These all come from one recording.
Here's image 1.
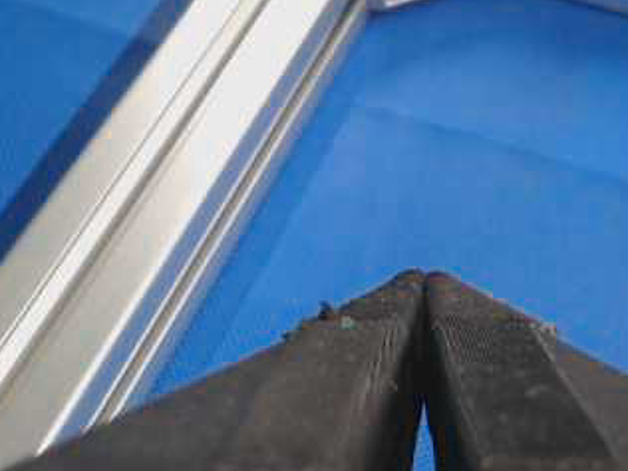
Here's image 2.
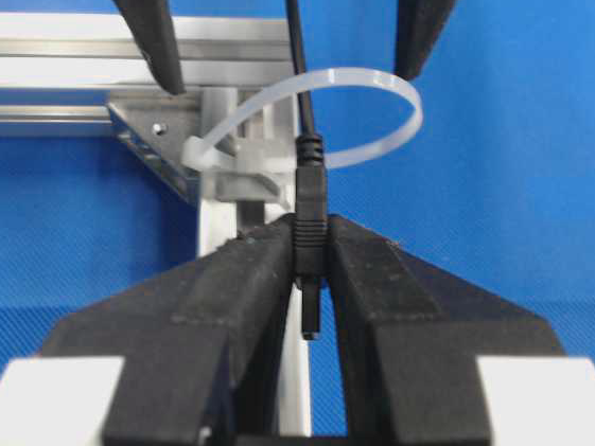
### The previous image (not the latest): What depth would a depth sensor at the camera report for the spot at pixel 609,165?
29.0 centimeters

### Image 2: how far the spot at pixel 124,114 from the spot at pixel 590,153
16.5 centimeters

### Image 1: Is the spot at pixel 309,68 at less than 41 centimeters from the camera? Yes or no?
Yes

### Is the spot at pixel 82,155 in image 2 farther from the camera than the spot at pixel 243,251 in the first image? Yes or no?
No

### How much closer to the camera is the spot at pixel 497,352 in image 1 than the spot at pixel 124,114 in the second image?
9.8 centimeters

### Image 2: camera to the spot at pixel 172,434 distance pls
6.0 centimeters

